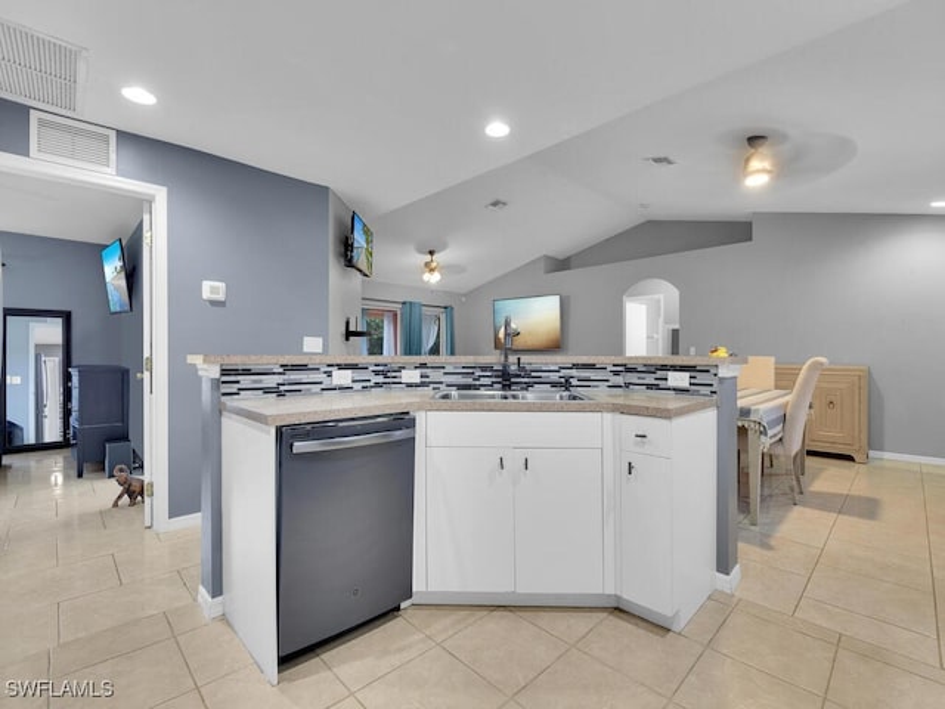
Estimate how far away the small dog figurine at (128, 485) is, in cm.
311.6
